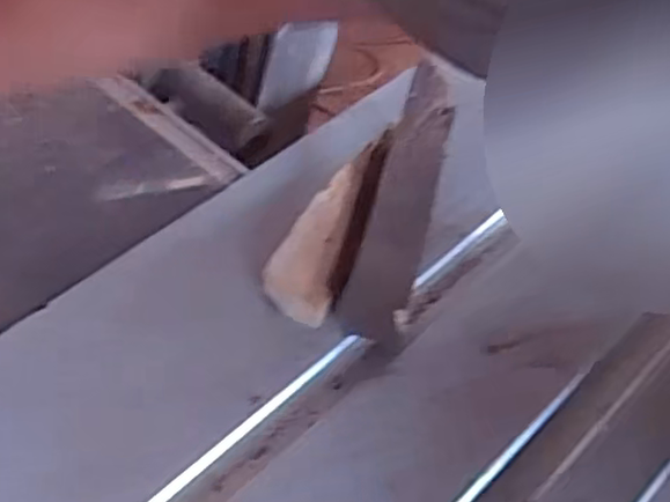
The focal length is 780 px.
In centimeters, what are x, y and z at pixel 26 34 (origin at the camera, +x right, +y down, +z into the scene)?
(-12.6, -8.8, 32.3)

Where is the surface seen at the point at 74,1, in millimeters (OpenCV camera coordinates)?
(-103, -98, 316)

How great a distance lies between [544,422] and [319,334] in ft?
0.441

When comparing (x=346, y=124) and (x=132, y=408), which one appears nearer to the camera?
(x=132, y=408)

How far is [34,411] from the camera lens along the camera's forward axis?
0.406 metres

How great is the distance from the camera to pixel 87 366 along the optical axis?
428 mm

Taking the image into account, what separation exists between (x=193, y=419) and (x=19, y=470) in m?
0.092

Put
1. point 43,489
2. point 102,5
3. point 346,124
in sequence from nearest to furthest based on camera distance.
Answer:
point 102,5, point 43,489, point 346,124

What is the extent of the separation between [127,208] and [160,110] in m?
0.095

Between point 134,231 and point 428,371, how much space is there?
0.205 m

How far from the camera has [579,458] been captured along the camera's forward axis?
0.416 meters

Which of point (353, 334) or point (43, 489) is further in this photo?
point (353, 334)

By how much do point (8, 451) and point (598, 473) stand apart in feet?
1.012

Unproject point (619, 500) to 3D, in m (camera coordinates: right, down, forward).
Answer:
(0.148, 0.130, 0.402)

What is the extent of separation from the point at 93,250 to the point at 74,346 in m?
0.070

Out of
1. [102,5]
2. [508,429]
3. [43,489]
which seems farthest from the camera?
[508,429]

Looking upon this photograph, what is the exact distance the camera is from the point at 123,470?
15.36 inches

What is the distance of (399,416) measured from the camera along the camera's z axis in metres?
0.422

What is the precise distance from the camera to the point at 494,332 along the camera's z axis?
18.35 inches

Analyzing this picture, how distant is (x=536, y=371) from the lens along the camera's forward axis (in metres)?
0.448

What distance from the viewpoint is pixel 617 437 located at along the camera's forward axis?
0.424m

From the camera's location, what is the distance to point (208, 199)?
51.9 cm
